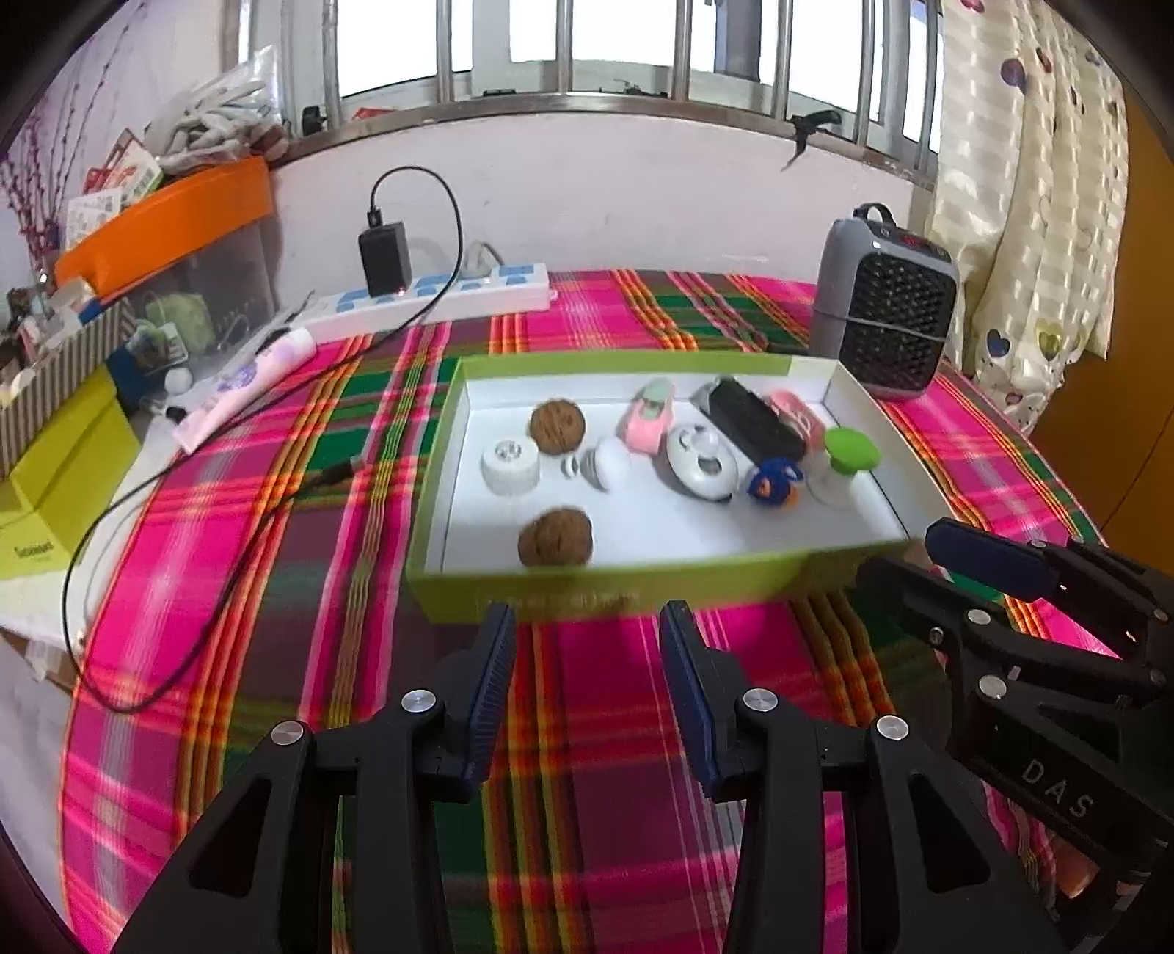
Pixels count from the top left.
- If the image were rotated by 180 degrees, would the blue-orange toy @ (771,485) lie to the left or right of the black charger?
- left
- Does `assert z(the blue-orange toy @ (771,485)) >= z(the black charger)` pass, with z the distance along the camera's optical axis?
- no
- To bring the black charger toward the panda toy @ (701,463), should the gripper drag it rightward in the image?
- yes
- To slide the blue-orange toy @ (771,485) toward the centre of the photo, which side of it should I push, left or right?
- right
- Reading the picture as a north-up map, is the black charger further south than the white ball?
- no
- Sorting items by how far they are from the camera, closest first, does the black charger come after the panda toy @ (701,463)?
- yes
